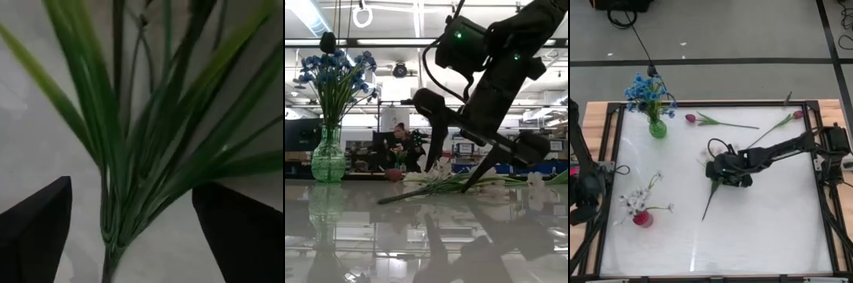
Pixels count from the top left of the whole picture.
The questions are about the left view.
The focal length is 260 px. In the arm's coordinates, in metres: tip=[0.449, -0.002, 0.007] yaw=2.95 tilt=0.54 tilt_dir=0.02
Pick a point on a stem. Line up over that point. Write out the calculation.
Stem: pixel (118, 173)
Where the gripper would land: (150, 170)
Gap right in the image ≈ -0.014 m
Gap up in the image ≈ -0.005 m
Image right, in the arm's axes = (cos(yaw), sin(yaw)) = (cos(2.95), sin(2.95)) = (-0.982, 0.190)
Image up, in the arm's axes = (-sin(yaw), cos(yaw)) = (-0.190, -0.982)
Move = gap right × image right + gap up × image up = -0.014 × (-0.982, 0.190) + (-0.005) × (-0.190, -0.982) = (0.015, 0.002) m
Target = tip + move = (0.449, -0.002) + (0.015, 0.002) = (0.464, 0.000) m
Length of the move = √(0.015² + 0.002²) = 0.015 m
Lined up already (within 0.02 m)? 0.015 < 0.02, so yes
